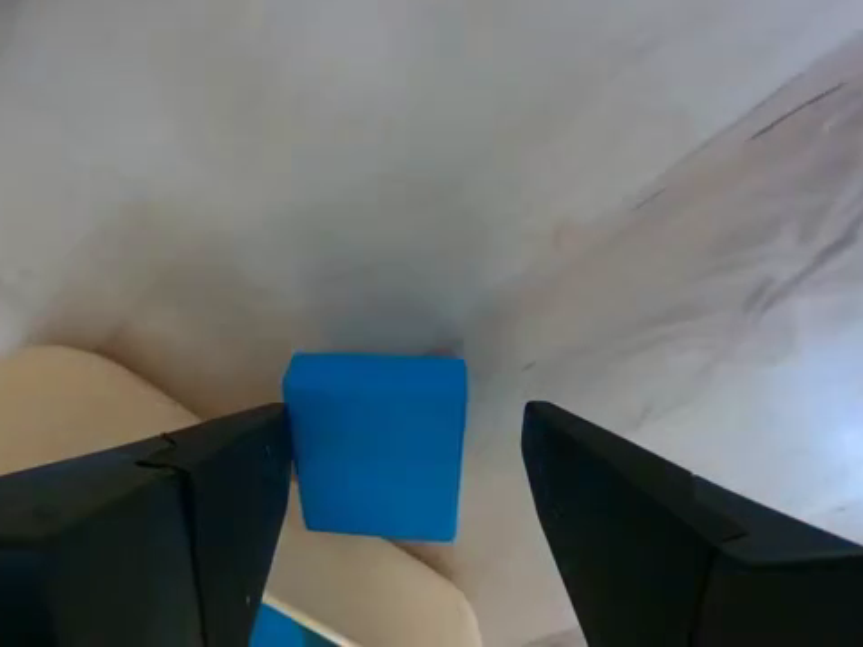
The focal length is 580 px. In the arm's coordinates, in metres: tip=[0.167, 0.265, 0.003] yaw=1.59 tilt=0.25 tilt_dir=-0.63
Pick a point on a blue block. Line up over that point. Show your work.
Blue block: pixel (374, 403)
Going straight down, the gripper lands at: (408, 430)
Offset right in the image ≈ -0.006 m
Offset up in the image ≈ 0.012 m
Image right, in the arm's axes = (cos(yaw), sin(yaw)) = (cos(1.59), sin(1.59)) = (-0.019, 1.000)
Image up, in the arm's axes = (-sin(yaw), cos(yaw)) = (-1.000, -0.019)
Move = offset right × image right + offset up × image up = -0.006 × (-0.019, 1.000) + 0.012 × (-1.000, -0.019) = (-0.012, -0.006) m
Goal = tip + move = (0.167, 0.265) + (-0.012, -0.006) = (0.155, 0.259) m
Length of the move = √((-0.012)² + (-0.006)²) = 0.013 m
Lined up before moving (within 0.02 m)? 0.013 < 0.02, so yes
